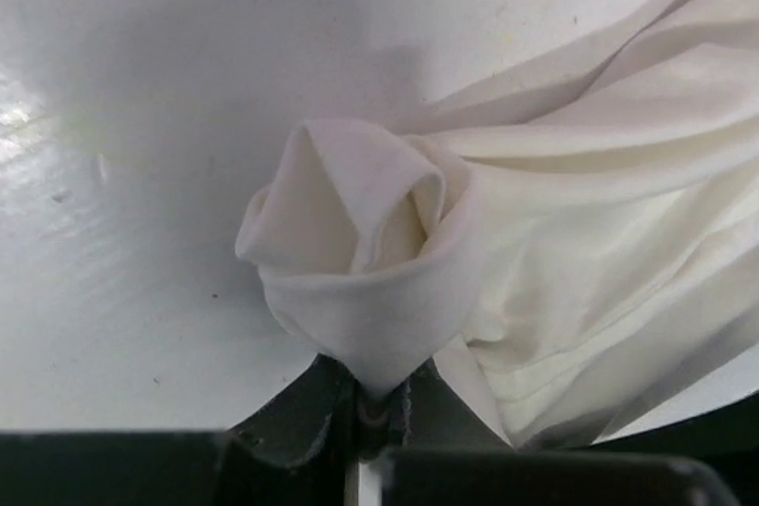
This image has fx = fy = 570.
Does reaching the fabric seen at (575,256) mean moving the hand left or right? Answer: right
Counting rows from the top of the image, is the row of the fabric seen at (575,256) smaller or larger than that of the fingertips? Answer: smaller
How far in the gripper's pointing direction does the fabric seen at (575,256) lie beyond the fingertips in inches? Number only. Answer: 0.9
